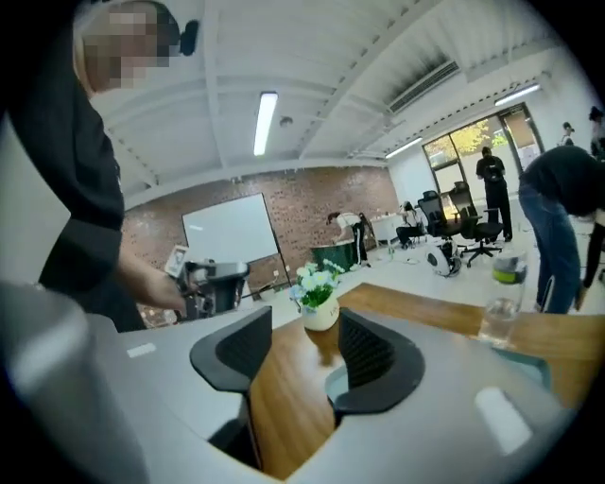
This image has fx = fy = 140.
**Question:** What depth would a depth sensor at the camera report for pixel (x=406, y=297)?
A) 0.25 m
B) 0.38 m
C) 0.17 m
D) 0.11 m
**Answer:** B

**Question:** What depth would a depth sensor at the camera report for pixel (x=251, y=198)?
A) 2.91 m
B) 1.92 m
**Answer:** B

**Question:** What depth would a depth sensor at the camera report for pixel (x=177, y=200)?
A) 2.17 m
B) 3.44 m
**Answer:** A

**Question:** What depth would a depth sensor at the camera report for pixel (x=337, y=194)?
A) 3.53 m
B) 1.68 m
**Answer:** A

